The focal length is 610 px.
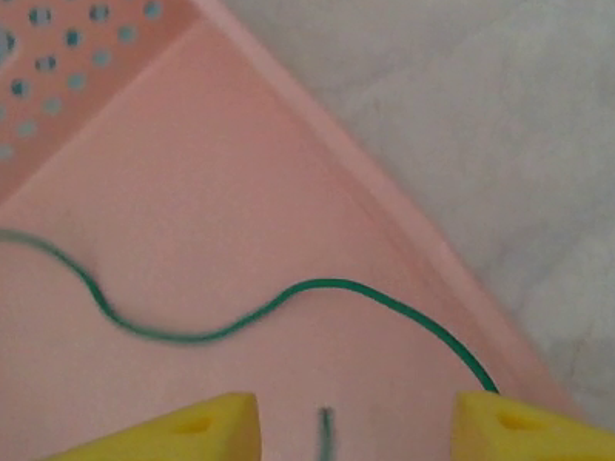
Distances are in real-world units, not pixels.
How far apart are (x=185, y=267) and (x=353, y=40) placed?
0.109 m

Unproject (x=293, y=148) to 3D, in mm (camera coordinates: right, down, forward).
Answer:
(-5, -31, 227)

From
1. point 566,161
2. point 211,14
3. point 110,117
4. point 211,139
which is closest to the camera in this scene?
point 211,14

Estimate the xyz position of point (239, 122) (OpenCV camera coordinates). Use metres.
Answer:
(-0.027, -0.043, 0.239)

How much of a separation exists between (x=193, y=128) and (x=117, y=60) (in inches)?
1.78

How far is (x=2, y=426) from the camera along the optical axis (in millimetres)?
251

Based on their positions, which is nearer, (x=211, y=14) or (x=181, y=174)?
(x=211, y=14)

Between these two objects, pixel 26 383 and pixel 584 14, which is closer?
pixel 584 14

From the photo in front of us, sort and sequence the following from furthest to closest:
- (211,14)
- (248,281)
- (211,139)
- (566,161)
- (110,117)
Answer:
(110,117) > (211,139) > (248,281) > (566,161) > (211,14)

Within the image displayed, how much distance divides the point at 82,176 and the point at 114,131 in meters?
0.024

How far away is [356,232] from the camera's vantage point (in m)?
0.210

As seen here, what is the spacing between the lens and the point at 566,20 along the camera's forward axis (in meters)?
0.201

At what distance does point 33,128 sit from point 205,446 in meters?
0.220

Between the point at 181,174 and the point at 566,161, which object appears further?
the point at 181,174

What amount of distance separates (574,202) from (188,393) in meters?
0.147

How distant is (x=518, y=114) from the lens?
0.201 metres

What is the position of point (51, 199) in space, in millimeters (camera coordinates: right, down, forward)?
(-111, -14, 268)

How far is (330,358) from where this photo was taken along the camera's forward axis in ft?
0.670

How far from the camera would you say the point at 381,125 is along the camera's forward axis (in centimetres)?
22.0

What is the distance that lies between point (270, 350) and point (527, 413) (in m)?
0.140

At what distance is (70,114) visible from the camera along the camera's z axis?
26.2 centimetres

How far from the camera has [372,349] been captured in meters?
0.199

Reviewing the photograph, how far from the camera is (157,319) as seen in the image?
234mm
